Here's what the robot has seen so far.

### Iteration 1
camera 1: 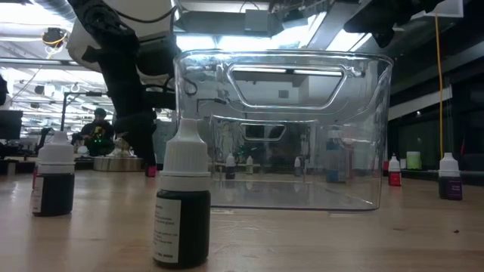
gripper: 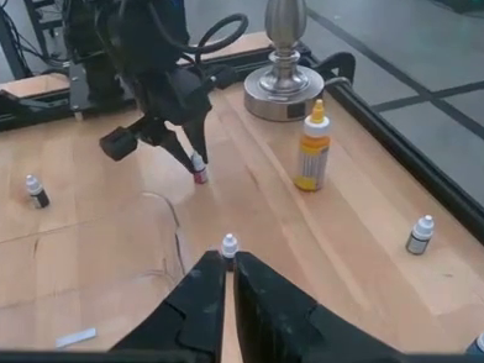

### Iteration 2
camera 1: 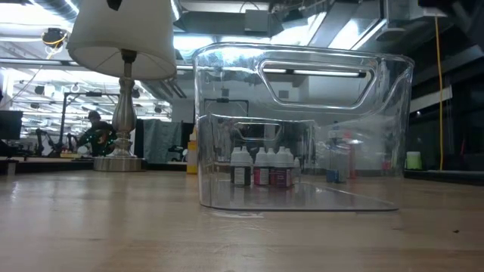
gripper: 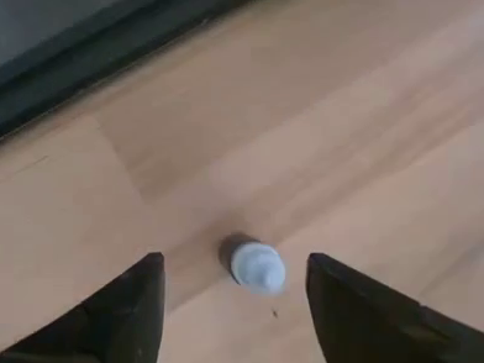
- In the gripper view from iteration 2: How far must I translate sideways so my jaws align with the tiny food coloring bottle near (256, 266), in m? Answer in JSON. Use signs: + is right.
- {"right_m": 0.013}
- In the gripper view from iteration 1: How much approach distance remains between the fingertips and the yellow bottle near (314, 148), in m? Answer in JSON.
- {"value_m": 0.357}
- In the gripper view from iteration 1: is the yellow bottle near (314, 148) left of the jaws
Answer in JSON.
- {"value": false}
